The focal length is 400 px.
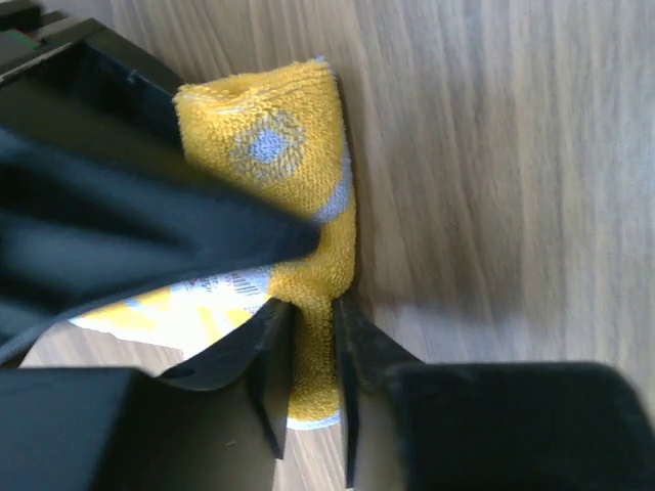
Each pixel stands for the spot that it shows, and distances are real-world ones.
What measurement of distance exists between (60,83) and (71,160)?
0.162ft

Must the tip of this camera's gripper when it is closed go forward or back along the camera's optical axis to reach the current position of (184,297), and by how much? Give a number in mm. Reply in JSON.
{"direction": "forward", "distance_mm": 24}

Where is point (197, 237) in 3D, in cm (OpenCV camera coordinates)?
(-3.5, -0.3, 10.4)

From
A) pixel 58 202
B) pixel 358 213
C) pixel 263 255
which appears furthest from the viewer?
pixel 358 213

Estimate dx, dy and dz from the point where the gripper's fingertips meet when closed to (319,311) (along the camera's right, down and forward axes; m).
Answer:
(0.002, 0.004, -0.015)

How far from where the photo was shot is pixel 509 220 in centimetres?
11.8

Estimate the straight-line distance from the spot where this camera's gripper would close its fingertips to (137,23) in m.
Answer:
0.12

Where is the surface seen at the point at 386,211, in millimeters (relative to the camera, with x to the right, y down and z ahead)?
(19, -13, 135)

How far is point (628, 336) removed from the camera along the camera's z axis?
0.12 m

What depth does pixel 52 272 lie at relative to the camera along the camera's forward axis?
0.340 feet

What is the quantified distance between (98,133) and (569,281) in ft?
0.44

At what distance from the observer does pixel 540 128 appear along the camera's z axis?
0.343 feet

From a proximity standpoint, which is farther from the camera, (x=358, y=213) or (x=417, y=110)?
(x=358, y=213)

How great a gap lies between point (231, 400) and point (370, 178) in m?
0.09

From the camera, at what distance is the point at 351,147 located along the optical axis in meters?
0.13

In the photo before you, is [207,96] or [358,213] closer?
[207,96]

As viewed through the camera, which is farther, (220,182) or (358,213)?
(358,213)

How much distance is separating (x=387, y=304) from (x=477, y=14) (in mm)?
95

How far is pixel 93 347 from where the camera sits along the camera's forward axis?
0.28 m

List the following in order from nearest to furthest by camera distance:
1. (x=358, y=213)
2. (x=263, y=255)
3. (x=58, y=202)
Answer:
(x=58, y=202) → (x=263, y=255) → (x=358, y=213)

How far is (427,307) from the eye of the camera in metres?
0.14

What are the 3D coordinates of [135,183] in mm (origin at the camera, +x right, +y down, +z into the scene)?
(-45, -16, 93)

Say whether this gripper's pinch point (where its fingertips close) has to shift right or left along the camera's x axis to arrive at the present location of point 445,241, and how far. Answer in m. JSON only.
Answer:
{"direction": "right", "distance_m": 0.043}

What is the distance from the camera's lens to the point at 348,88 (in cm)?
12.4

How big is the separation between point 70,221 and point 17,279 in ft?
0.09

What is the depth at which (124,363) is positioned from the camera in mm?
266

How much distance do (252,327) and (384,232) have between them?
5.8 cm
